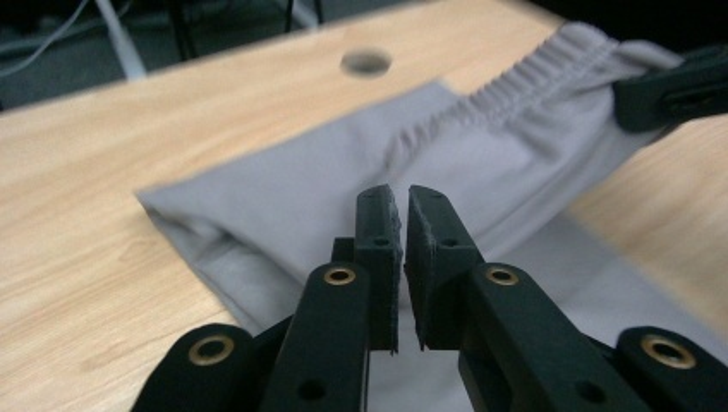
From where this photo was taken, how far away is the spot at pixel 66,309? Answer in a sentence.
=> That's 19.9 centimetres.
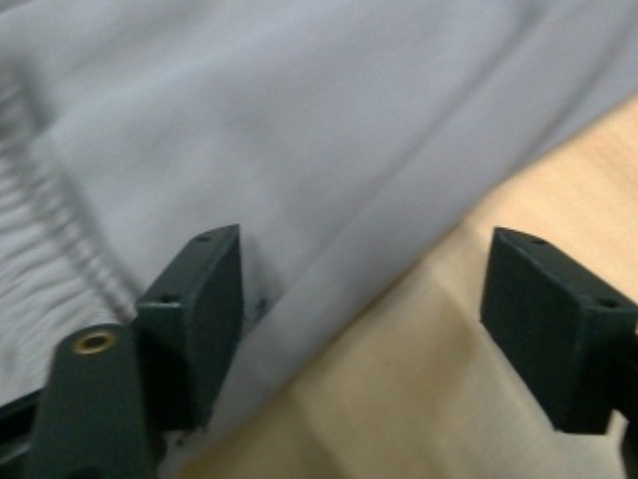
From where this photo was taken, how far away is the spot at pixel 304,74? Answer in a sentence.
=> That's 15.3 centimetres.
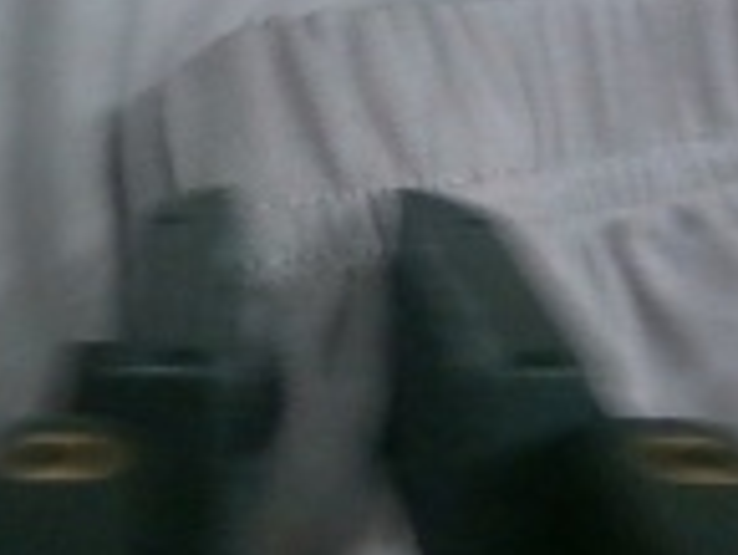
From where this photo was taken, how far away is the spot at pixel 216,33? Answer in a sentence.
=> That's 15.9 centimetres.
